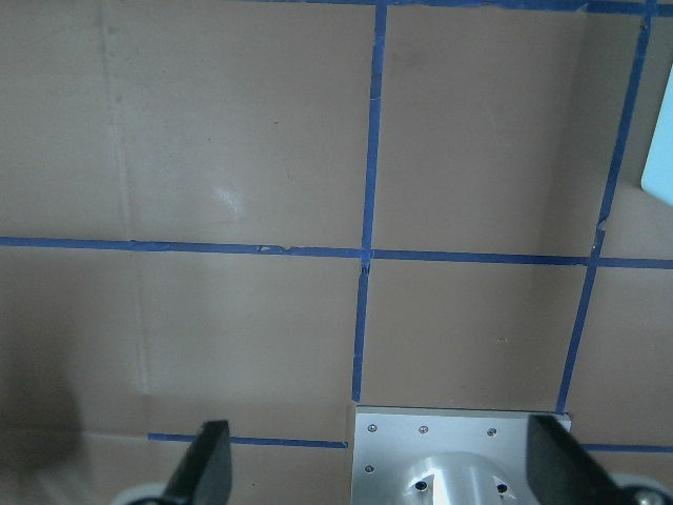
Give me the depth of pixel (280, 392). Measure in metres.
0.566 m
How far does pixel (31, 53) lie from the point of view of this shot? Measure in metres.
0.447 m
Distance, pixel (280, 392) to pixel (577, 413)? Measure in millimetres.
350 mm
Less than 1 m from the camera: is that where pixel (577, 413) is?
Yes
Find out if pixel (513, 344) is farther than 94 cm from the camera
No
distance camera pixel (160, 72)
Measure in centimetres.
45.0 cm
